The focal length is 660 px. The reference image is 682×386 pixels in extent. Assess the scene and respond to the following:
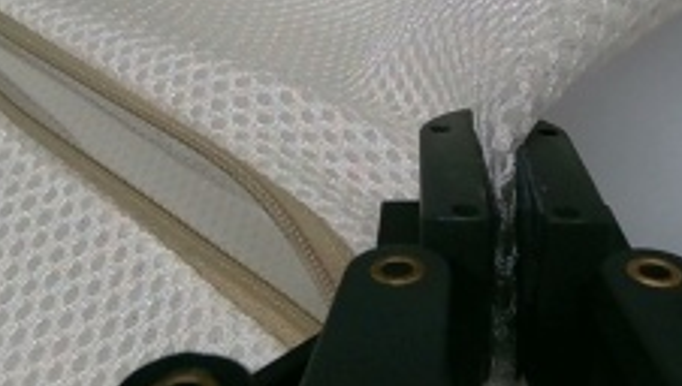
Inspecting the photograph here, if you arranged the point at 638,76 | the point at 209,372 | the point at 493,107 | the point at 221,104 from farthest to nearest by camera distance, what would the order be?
the point at 638,76 > the point at 221,104 > the point at 493,107 > the point at 209,372

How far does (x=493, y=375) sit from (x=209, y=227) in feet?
0.23

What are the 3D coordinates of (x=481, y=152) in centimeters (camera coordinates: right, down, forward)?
(2.1, -0.6, 9.4)

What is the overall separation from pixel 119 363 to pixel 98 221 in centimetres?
3.6

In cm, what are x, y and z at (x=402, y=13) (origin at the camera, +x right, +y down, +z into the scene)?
(1.7, -4.9, 17.5)

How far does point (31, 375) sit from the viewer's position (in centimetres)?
12.7

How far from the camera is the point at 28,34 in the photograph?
17.9 cm

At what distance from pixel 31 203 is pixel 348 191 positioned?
81 millimetres

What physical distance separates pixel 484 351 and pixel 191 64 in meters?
0.10

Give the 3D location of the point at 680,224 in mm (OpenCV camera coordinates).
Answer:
(80, 8, 147)

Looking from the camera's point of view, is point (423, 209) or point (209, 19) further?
point (209, 19)

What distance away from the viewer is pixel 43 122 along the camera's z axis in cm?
17.3

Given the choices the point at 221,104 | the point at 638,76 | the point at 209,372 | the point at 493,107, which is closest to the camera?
the point at 209,372

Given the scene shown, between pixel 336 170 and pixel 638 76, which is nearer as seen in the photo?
pixel 336 170

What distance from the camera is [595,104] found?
0.552 ft

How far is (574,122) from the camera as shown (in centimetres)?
16.8

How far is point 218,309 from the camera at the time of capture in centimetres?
12.2

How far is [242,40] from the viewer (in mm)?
185

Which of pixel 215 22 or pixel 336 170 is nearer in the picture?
pixel 336 170

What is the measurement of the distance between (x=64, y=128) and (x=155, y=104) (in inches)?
1.51

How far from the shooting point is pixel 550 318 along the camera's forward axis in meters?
0.07

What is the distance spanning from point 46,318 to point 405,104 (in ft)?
0.26

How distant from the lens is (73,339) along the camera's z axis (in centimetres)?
12.9
